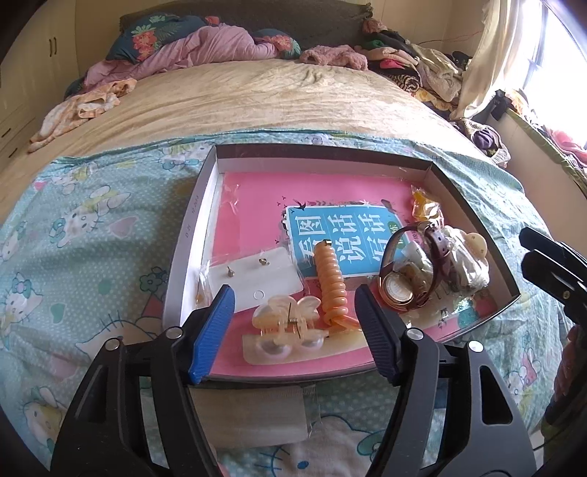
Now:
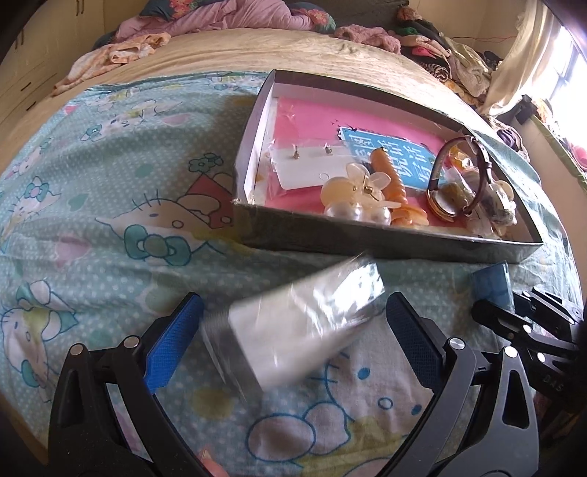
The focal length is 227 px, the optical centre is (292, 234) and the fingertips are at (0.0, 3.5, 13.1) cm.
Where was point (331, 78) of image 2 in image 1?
[276, 143]
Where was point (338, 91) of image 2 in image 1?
[286, 156]
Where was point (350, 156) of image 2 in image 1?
[289, 261]
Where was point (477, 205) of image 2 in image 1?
[437, 288]
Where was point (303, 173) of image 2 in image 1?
[238, 294]
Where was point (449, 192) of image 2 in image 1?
[406, 272]
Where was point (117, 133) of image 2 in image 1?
[76, 239]
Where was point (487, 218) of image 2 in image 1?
[449, 295]
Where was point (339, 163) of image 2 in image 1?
[274, 276]
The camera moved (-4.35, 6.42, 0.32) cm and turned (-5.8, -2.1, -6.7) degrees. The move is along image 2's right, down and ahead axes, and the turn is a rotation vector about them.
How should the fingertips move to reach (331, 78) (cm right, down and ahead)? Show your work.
Same point in image 1: (276, 143)
Lens distortion: too large to triangulate
Depth: about 22.9 cm
Right of the camera: about 4.8 cm
Down from the camera: about -19.2 cm
Offset = (right, down, depth) - fingertips = (4.8, -19.2, 22.9) - (0.0, 3.5, 13.1) = (4.8, -22.7, 9.8) cm
Is that point where the fingertips would close? no
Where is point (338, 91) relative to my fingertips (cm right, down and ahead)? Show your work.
Same point in image 1: (286, 156)
Lens distortion: too large to triangulate
Depth: about 23.9 cm
Right of the camera: about 5.7 cm
Down from the camera: about -17.9 cm
Offset = (right, down, depth) - fingertips = (5.7, -17.9, 23.9) - (0.0, 3.5, 13.1) = (5.7, -21.4, 10.8) cm
Is that point where the fingertips would close? no
